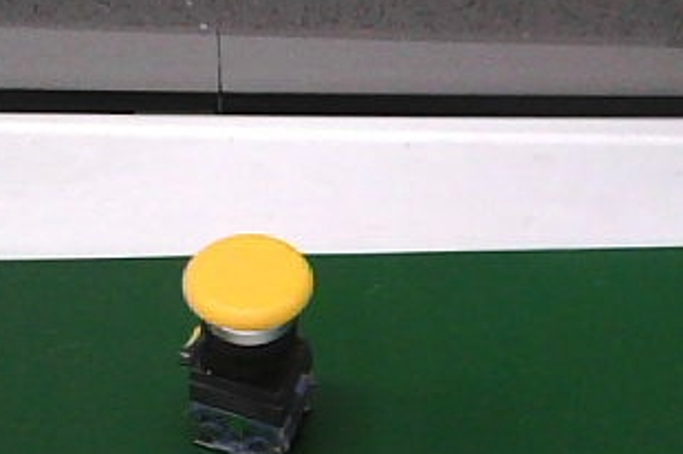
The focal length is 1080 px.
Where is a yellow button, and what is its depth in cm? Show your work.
Pixel: (247, 283)
Endpoints: (183, 282), (311, 282)
Size in the image = 311 - 183 = 128 px
Real size ≈ 3.7 cm
Distance = focal length × real size / size in the image = 1080 × 3.7 / 128 = 31.2 cm
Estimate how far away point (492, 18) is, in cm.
56.8
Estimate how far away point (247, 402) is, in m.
0.34
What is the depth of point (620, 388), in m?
0.40
